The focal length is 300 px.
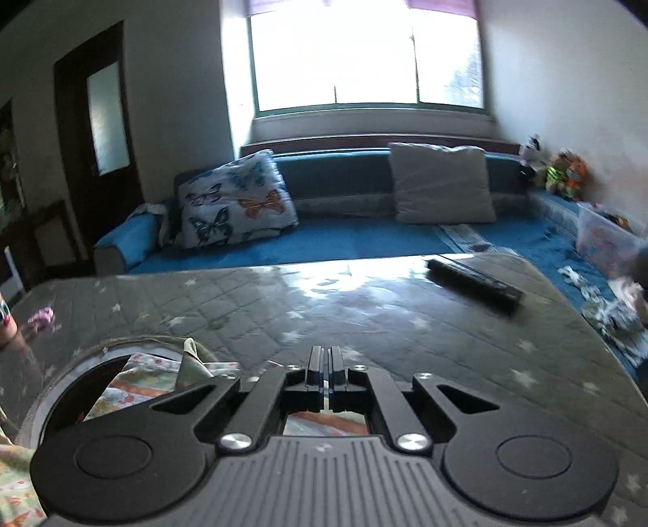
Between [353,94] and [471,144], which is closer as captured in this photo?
[471,144]

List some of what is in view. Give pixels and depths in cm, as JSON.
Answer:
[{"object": "black remote", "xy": [474, 284], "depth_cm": 39.9}, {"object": "blue sofa", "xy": [324, 239], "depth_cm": 145.4}]

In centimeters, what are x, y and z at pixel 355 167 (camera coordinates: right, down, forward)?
(17.7, -66.1, 166.3)

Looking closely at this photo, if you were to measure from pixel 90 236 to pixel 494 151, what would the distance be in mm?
3473

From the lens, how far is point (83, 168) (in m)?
1.909

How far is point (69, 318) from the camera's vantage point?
0.406 m

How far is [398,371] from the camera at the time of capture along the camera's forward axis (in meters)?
0.289

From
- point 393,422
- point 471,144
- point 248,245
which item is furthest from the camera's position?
point 471,144

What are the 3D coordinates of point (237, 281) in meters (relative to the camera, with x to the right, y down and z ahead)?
(-0.143, 0.001, 0.481)

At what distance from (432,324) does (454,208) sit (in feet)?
4.672

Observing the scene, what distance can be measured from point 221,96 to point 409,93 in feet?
5.137

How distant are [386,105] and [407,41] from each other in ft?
2.185

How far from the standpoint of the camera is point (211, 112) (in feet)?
5.336

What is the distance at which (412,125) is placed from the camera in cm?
216.2

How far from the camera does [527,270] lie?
1.408 ft

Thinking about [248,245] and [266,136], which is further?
[266,136]

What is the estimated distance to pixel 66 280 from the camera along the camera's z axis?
1.803ft

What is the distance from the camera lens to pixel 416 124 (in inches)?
84.96
